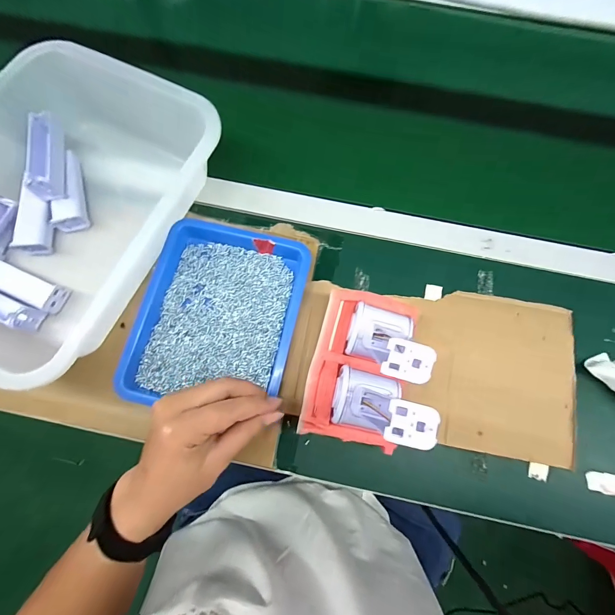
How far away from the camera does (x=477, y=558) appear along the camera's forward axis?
949 mm

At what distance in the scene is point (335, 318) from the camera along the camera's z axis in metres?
0.345

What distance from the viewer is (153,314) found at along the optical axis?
0.371 metres

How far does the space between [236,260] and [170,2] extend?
0.635 m

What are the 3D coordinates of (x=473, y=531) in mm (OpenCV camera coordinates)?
(504, 681, 973)

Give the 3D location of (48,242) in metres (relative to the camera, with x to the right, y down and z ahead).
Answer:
(-0.324, -0.081, 0.400)

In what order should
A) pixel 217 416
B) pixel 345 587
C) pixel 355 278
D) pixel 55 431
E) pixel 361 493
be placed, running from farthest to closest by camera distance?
pixel 55 431 > pixel 361 493 > pixel 355 278 > pixel 345 587 > pixel 217 416

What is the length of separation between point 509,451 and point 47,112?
675 mm

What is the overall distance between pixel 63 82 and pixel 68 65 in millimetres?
22

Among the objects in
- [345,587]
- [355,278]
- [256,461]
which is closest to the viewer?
[345,587]

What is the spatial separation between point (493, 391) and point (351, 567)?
0.790ft

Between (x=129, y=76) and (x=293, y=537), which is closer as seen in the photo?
(x=293, y=537)

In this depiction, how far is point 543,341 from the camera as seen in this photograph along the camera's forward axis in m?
0.379

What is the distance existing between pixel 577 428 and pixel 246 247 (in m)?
0.434

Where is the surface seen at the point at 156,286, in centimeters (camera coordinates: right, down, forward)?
(-17.5, -2.4, 37.0)

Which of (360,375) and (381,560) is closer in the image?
(360,375)

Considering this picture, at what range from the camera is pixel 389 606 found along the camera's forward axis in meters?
0.284

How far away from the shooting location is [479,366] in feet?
1.233

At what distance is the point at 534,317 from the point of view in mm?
385

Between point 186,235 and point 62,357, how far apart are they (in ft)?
0.623

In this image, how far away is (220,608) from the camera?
0.777 feet

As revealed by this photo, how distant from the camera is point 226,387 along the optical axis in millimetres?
264

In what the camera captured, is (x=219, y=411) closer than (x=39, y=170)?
Yes
